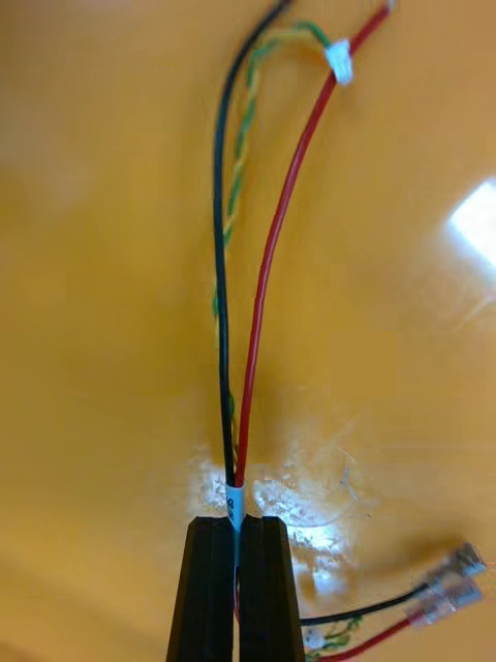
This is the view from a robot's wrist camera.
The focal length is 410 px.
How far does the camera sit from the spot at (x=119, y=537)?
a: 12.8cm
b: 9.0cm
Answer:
a: 12.8cm
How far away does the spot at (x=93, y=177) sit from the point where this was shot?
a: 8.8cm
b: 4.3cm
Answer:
a: 8.8cm
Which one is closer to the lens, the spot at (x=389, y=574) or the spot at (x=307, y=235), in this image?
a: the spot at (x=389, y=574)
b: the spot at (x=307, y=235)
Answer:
b: the spot at (x=307, y=235)
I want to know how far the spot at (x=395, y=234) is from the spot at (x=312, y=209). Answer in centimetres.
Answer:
1.9cm
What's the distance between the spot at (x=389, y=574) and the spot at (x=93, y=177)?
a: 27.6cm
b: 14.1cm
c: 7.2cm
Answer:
b: 14.1cm
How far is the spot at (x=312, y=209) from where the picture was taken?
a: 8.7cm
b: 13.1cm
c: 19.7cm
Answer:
a: 8.7cm
